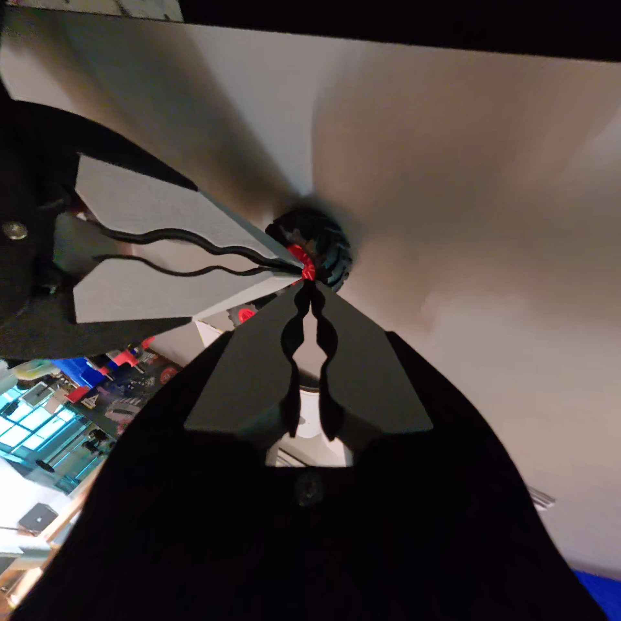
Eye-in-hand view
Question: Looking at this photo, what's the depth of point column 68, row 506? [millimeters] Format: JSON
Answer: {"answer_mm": 4932}

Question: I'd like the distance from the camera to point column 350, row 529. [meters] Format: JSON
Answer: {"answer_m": 0.045}

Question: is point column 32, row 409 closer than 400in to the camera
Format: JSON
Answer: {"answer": true}

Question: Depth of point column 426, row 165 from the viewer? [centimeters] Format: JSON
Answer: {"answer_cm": 11.0}

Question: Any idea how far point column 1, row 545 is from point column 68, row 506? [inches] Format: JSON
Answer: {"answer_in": 56.3}

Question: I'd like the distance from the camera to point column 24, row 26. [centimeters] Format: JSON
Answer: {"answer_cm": 16.4}

